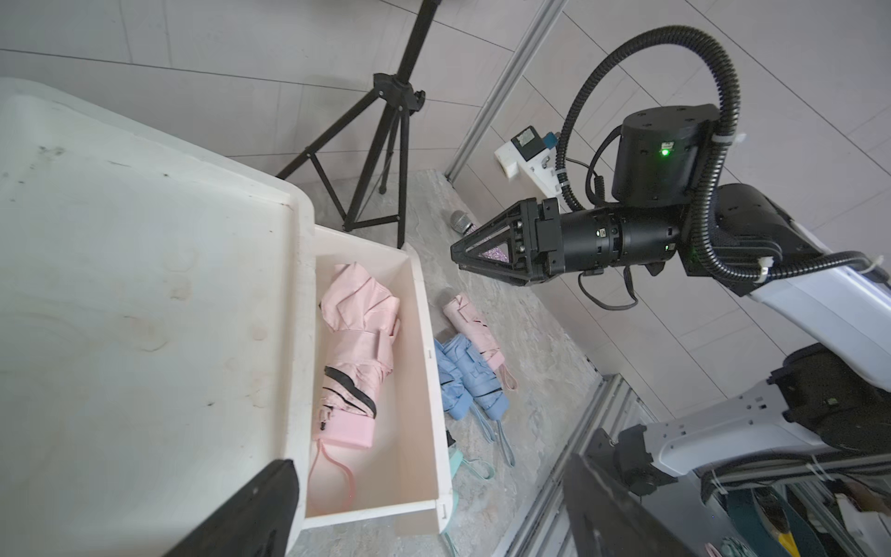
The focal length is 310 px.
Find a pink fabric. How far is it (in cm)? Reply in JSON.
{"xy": [459, 310], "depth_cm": 62.1}
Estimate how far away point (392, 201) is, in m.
0.744
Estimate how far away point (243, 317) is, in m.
0.217
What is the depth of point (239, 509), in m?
0.071
